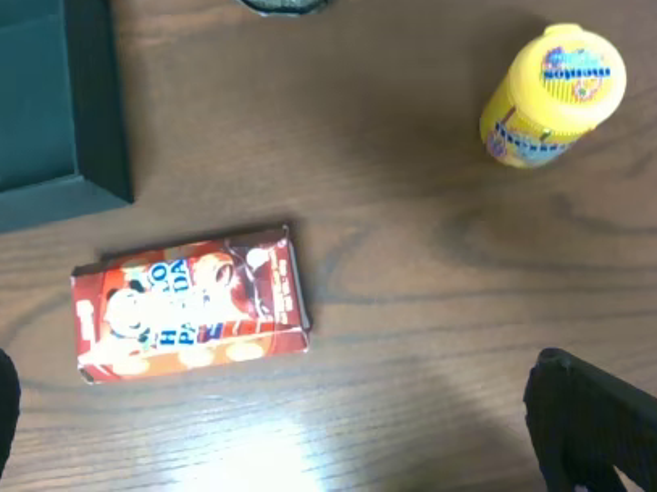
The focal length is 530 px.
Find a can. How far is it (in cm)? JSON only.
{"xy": [559, 94], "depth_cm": 27.1}
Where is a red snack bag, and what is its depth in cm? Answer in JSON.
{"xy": [186, 307], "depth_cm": 31.8}
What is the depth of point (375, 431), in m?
0.328
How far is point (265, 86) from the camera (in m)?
0.396
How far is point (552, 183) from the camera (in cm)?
34.9
